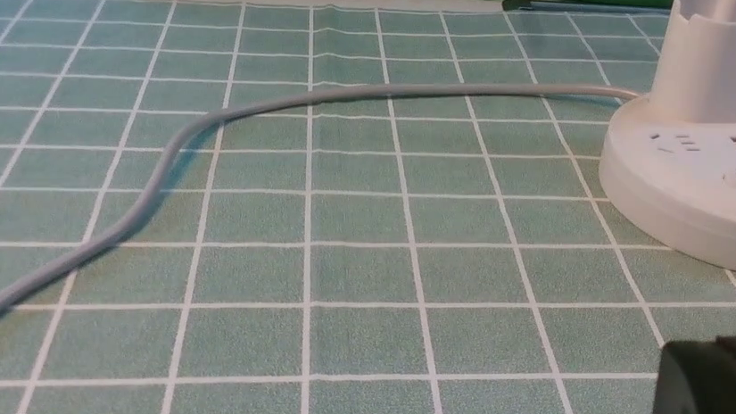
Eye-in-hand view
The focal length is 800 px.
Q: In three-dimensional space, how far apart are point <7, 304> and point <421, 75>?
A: Close to 27.9 cm.
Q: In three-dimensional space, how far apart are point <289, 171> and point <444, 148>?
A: Close to 8.6 cm.
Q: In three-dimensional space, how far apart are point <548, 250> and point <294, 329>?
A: Close to 12.4 cm.
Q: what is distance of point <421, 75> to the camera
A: Approximately 50.6 cm.
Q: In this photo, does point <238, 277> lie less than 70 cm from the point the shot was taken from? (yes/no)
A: yes
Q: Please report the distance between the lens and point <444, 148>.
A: Maybe 43.5 cm.
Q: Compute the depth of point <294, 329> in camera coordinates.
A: Around 32.0 cm.
